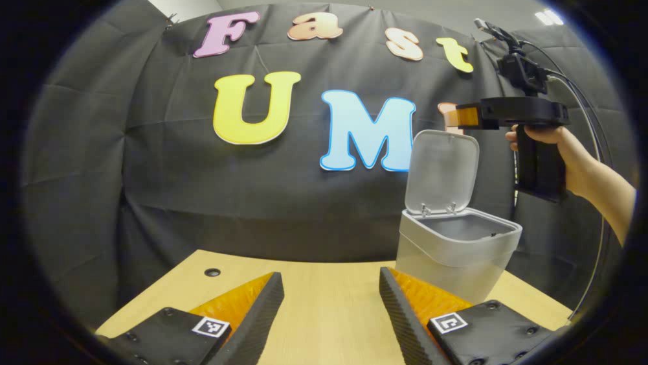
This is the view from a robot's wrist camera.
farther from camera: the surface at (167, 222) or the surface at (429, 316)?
surface at (167, 222)
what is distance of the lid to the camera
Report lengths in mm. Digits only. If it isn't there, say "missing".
438
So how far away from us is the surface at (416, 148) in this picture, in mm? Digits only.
412
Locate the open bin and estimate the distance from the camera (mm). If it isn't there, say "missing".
(456, 253), 258 mm
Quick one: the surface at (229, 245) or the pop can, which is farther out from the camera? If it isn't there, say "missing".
missing
